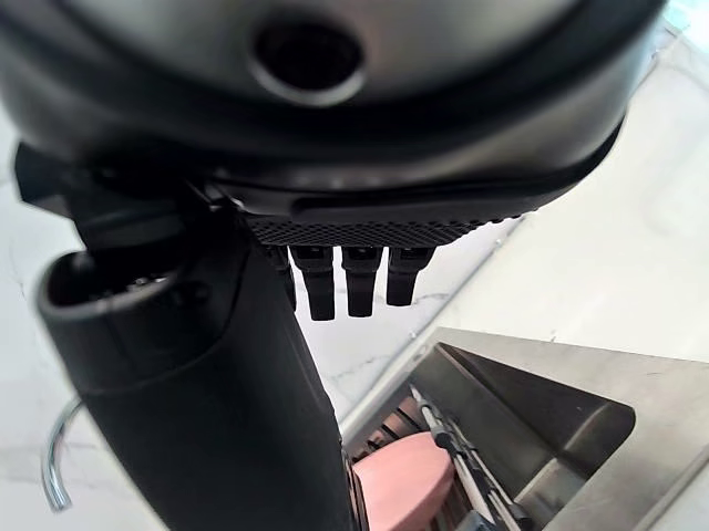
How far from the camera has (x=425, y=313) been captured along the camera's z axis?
0.56m

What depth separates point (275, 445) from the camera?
0.06 meters

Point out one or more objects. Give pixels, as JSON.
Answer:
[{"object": "plate", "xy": [404, 487]}]

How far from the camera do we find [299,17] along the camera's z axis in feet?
0.13

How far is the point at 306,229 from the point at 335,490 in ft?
0.19

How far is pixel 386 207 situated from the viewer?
62 mm

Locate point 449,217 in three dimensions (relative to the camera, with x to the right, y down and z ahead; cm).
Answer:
(1.9, -1.2, 6.8)

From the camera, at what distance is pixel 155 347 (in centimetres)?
4.9

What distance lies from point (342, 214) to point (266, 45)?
0.093 feet

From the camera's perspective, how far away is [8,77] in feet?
0.14

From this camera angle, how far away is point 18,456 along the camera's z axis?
456 mm

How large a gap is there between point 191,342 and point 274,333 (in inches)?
0.59

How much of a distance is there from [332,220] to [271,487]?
51 mm

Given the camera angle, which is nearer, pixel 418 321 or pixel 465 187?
pixel 465 187

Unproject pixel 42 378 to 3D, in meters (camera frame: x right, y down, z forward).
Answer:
(-0.430, 0.139, 0.459)

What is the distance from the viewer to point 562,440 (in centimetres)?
12.2

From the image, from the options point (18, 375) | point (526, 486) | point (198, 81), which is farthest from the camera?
point (18, 375)

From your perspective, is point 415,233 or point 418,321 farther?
point 418,321
